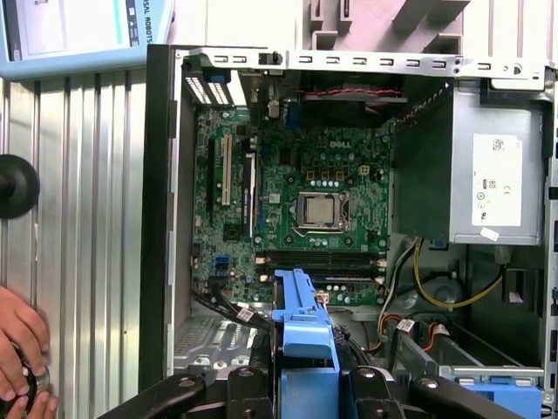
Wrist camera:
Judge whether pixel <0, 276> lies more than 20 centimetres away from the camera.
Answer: Yes.
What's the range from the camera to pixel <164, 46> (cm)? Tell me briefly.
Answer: 27.8 centimetres or so.
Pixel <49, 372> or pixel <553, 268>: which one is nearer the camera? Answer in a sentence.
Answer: It's pixel <553, 268>.
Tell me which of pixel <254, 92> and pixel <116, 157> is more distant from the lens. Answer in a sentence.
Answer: Pixel <116, 157> is the more distant one.
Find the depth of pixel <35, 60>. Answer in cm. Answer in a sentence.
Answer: The camera is 42.0 centimetres from pixel <35, 60>.
